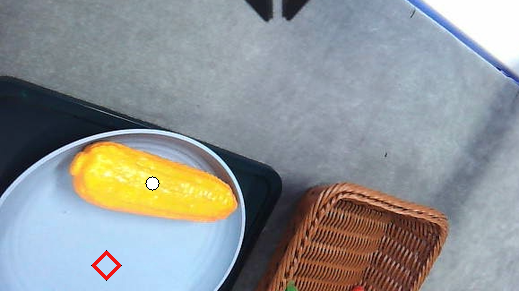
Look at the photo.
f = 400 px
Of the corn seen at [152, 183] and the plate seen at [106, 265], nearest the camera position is the corn.
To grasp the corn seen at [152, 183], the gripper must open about 4 cm.
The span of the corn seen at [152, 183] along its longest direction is 13 cm.
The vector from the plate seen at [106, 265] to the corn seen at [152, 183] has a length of 11 cm.
